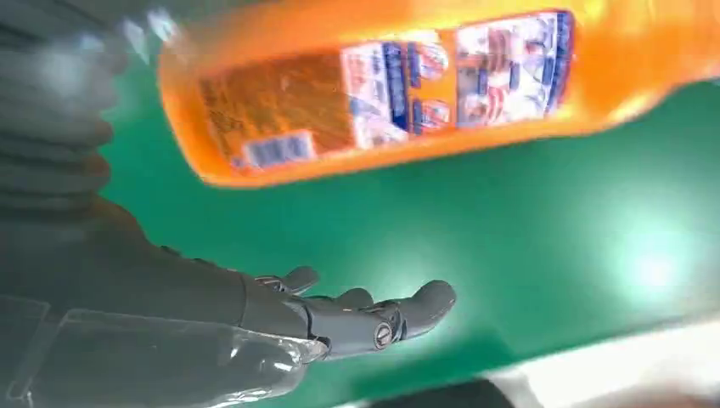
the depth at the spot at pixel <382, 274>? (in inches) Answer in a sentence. Measured from the camera, the spot at pixel <382, 274> is 13.5 in away.
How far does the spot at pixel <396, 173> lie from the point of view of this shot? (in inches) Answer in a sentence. The spot at pixel <396, 173> sits 10.2 in from the camera.
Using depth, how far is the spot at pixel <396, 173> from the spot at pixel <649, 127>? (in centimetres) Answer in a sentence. The estimated distance from the spot at pixel <649, 127> to the spot at pixel <396, 173> is 17.7 cm.
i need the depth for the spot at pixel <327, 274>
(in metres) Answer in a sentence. The distance between the lens and the spot at pixel <327, 274> is 0.337 m.
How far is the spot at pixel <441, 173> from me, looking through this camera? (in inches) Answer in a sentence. The range from the camera to the spot at pixel <441, 173> is 10.4 in.
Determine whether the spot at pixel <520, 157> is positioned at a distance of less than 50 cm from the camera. Yes
